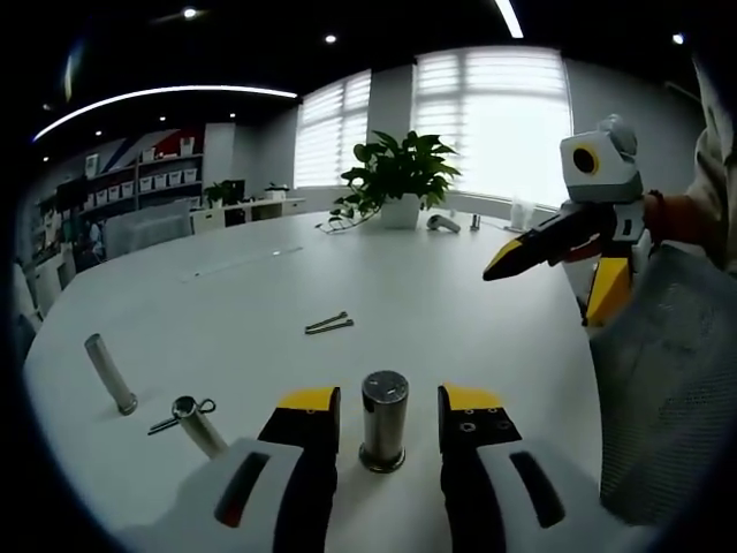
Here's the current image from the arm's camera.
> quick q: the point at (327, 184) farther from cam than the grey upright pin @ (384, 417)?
yes
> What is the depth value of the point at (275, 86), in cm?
Around 297 cm.
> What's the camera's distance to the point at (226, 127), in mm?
Around 3600 mm.
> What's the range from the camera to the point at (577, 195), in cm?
The point at (577, 195) sits about 17 cm away.
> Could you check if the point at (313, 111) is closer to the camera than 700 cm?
yes
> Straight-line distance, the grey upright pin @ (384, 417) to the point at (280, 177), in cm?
Straight line: 488 cm.
